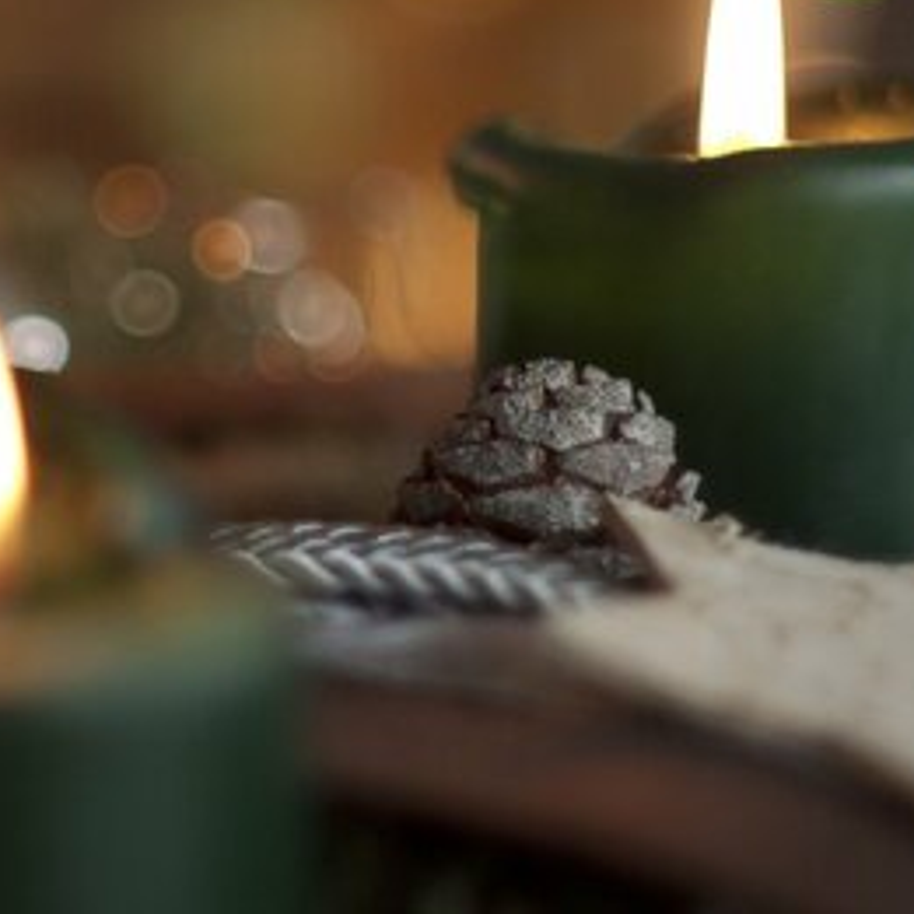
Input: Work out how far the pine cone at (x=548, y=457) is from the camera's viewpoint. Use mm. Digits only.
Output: 495
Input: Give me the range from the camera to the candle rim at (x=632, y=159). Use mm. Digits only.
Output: 514
